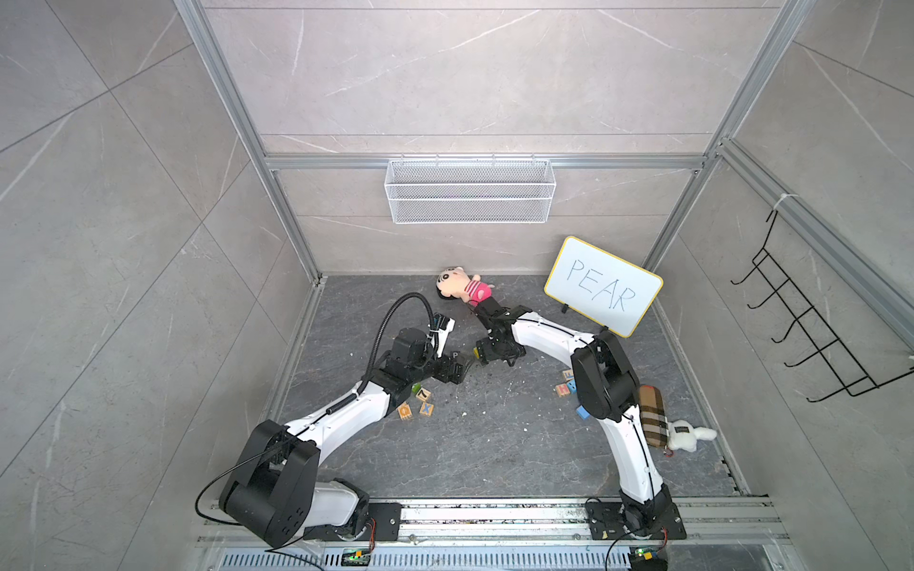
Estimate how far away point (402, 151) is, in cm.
92.6
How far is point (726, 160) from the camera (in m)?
0.865
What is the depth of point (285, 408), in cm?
92.9
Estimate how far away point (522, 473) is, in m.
0.820
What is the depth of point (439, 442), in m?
0.866
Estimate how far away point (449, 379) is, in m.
0.770
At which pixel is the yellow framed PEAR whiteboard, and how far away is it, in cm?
(619, 295), 101.9 cm
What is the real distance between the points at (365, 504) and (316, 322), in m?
0.611
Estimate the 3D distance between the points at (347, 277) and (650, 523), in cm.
108.2
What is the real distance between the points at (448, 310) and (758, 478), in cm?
89.7
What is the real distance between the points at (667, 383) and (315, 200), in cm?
114.8
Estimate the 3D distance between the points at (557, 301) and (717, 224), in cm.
48.1
